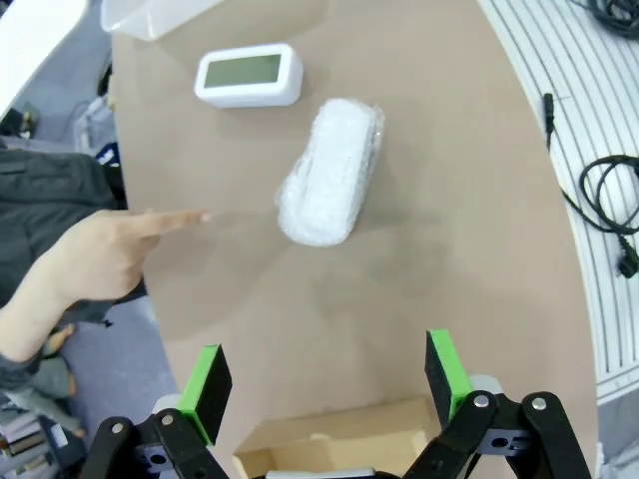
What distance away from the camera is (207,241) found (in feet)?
1.612

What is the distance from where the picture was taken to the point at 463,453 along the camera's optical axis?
73 millimetres

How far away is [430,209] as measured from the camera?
40.9 centimetres

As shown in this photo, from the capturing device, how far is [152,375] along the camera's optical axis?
1.689 meters

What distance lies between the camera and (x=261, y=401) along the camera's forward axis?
48.0 centimetres

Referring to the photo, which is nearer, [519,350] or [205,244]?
[519,350]

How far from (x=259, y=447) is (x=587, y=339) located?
431 millimetres

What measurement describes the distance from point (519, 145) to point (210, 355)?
0.403 meters

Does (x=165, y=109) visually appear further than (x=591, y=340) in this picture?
Yes

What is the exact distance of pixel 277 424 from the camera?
45.7 cm

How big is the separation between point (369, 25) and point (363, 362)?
0.439 metres

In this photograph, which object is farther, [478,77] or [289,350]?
[289,350]

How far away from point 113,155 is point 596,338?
2.037 meters

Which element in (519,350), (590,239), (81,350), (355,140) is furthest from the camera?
(81,350)

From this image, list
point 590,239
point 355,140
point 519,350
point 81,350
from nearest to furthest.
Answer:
point 355,140, point 519,350, point 590,239, point 81,350

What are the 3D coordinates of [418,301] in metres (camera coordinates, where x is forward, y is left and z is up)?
(0.416, -0.115, -0.067)

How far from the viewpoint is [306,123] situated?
0.446 meters

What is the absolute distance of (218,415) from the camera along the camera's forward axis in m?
0.123

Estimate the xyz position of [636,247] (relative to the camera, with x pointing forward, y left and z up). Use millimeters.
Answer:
(429, -511, -5)

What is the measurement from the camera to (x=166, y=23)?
474 mm

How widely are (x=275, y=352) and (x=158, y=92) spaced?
1.454 feet

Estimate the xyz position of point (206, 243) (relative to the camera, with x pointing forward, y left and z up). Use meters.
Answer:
(0.492, 0.162, 0.002)

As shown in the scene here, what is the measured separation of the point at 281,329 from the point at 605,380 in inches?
21.83
